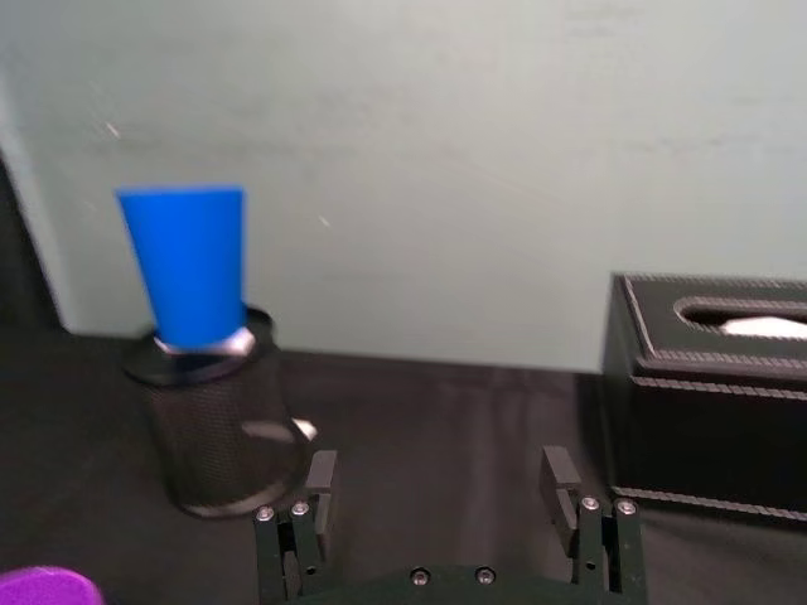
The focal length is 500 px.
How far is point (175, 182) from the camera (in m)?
0.756
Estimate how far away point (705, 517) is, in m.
0.269
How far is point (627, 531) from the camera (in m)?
0.131
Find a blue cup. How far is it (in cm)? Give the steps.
Pixel: (185, 230)
Endpoints: (180, 187), (184, 348)
Size in the image = √((184 - 180)² + (348 - 187)²) = 161 px
Real size ≈ 8.4 cm
Depth = focal length × real size / size in the image = 500 × 8.4 / 161 = 26.1 cm
